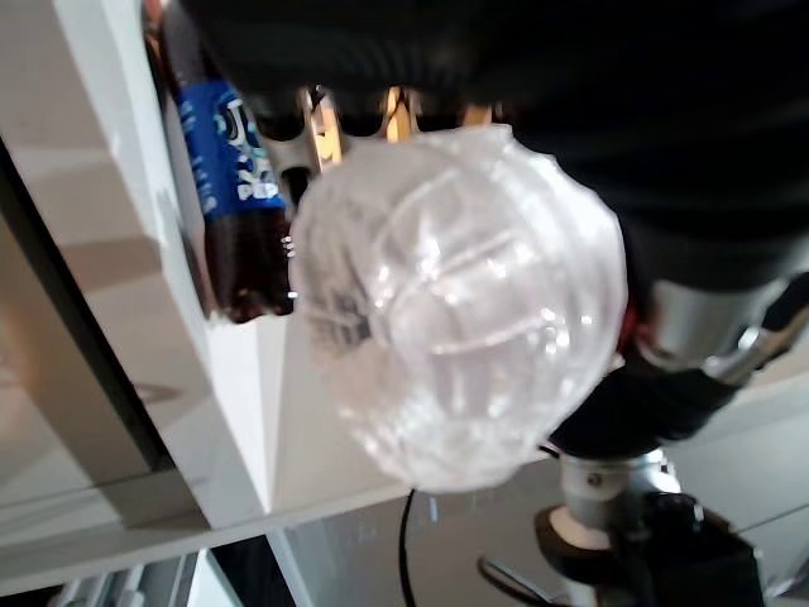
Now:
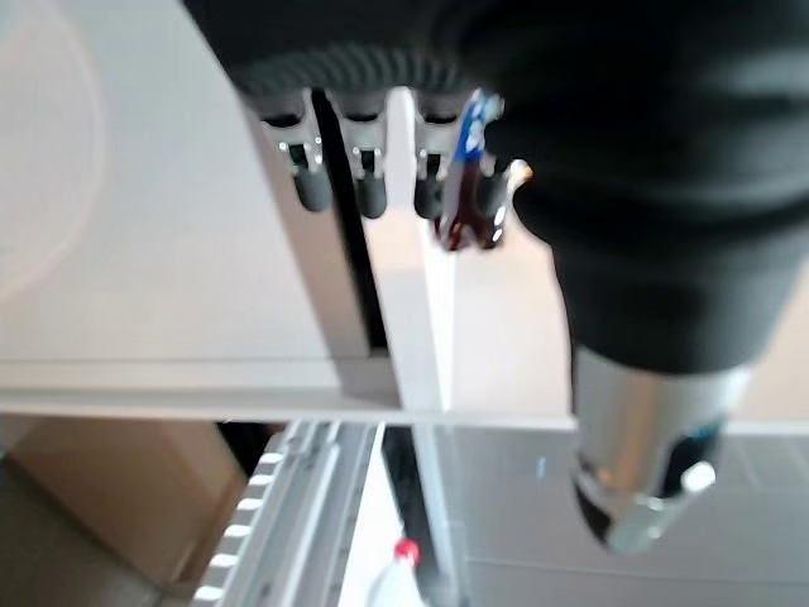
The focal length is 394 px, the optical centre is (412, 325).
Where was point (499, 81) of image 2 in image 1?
on the gripper
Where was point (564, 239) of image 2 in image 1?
on the gripper
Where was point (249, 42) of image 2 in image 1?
on the gripper
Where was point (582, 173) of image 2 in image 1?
on the gripper
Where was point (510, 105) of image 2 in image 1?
on the gripper
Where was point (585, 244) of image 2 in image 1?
on the gripper
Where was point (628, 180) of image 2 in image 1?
on the gripper
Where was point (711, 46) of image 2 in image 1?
on the gripper
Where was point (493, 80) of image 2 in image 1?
on the gripper
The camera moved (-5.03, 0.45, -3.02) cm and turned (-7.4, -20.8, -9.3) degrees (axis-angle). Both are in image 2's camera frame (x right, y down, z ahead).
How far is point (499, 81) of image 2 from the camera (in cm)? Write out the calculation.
Same point in image 1: it moves with the camera, so can't triangulate
Estimated depth: about 6.0 cm
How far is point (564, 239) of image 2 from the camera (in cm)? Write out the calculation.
Same point in image 1: it moves with the camera, so can't triangulate
Estimated depth: about 6.0 cm
